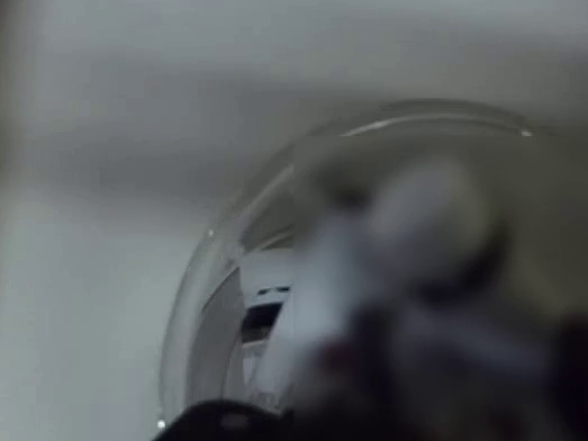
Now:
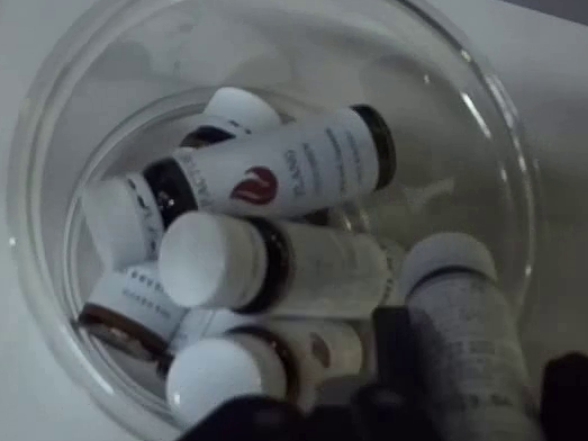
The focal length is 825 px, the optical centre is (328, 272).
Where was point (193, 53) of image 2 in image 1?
[254, 60]
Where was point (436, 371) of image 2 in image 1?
moved
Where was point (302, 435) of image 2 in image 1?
on the gripper
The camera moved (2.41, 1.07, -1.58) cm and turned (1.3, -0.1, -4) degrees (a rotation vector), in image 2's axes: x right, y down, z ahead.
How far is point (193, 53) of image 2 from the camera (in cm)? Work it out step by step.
Match in image 1: (254, 60)
Lens distortion: small
With the camera's turn undone = (254, 60) rotated by (-1.3, 0.1, 4) degrees = (270, 75)
Disparity in x = 270 − 193 = 77 px
Pixels from centre = 270 − 328 = -58 px
Depth = (focal length × move right − pixels from centre × move ahead) / disparity = (825 × 2.41 − (-58) × (-1.58)) / 77 = (1988.25 − 91.64) / 77 = 1896.61 / 77 = 24.6 cm
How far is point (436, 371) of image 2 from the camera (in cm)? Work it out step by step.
Match in image 1: it moved, so can't triangulate
Estimated depth ≈ 15.2 cm
